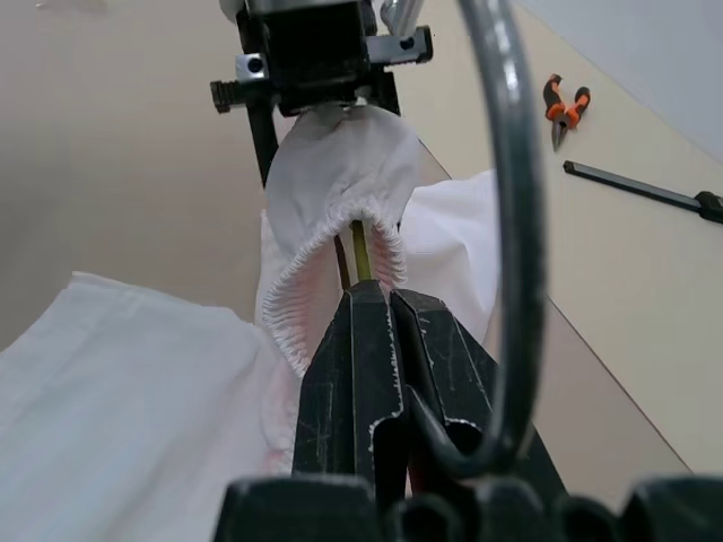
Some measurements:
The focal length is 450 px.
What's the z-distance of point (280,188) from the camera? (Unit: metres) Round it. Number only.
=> 0.17
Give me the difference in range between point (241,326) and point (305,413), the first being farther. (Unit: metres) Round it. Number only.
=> 0.20
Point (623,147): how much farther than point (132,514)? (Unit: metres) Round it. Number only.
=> 0.33
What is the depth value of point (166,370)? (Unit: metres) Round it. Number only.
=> 0.24
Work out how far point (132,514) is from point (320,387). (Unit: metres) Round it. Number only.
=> 0.19
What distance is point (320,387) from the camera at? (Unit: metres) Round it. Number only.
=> 0.07
